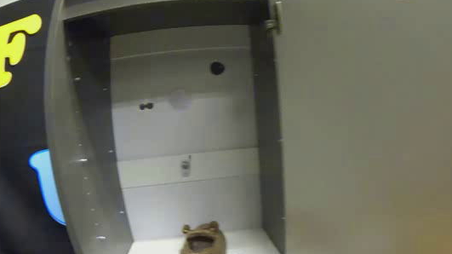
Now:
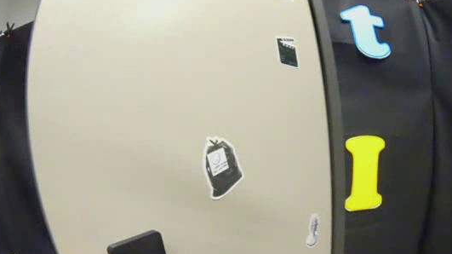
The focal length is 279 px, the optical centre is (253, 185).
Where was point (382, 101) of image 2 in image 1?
hidden
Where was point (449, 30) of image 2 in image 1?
hidden
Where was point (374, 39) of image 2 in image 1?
hidden
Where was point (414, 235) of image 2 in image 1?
hidden
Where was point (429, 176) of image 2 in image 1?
hidden
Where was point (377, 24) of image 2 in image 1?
hidden
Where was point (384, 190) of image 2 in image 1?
hidden
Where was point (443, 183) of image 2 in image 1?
hidden
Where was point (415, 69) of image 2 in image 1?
hidden
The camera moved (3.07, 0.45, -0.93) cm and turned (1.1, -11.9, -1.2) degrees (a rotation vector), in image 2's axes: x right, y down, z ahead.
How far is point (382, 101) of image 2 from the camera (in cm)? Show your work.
In image 1: hidden, so can't triangulate
Depth ≈ 93.3 cm
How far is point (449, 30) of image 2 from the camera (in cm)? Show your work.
In image 1: hidden, so can't triangulate
Depth ≈ 73.9 cm
